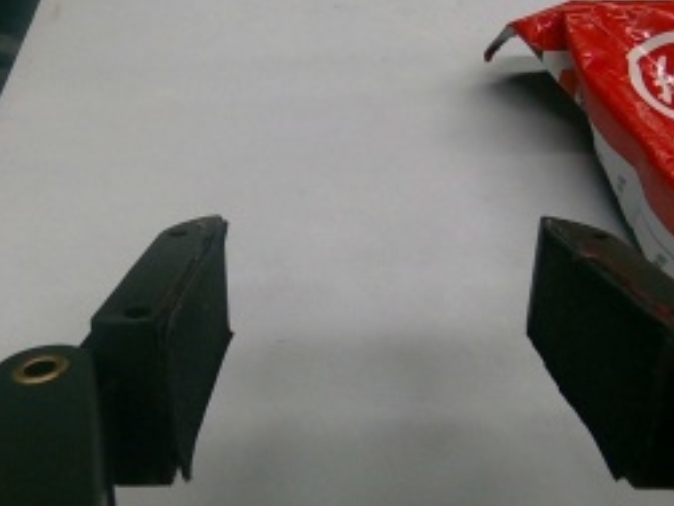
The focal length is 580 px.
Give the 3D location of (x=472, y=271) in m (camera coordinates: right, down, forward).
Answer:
(0.033, 0.004, 0.141)

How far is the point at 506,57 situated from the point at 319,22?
6.8 centimetres

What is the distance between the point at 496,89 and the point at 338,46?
0.056m

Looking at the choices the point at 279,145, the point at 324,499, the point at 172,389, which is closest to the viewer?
the point at 172,389

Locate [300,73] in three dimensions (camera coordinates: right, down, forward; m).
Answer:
(-0.012, -0.060, 0.190)

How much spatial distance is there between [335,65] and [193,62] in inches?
1.91

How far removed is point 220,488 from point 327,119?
10.9 cm

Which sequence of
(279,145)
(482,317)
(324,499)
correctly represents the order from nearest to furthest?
(324,499), (482,317), (279,145)

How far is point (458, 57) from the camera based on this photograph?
196mm

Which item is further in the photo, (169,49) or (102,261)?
(169,49)

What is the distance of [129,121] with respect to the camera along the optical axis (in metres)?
0.175

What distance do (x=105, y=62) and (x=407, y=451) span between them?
6.32 inches

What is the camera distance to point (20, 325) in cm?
13.1

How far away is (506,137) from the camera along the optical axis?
17.1 centimetres

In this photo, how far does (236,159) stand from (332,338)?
64mm

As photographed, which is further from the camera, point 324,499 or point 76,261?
point 76,261

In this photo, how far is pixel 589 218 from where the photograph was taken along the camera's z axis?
0.152m

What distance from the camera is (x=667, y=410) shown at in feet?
0.230

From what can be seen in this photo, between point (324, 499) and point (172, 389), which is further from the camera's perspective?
point (324, 499)

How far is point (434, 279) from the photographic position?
0.459ft

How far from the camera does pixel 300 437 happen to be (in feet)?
0.381

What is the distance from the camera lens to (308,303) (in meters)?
0.135

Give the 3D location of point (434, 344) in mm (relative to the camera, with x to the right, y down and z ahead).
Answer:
(21, 20, 129)
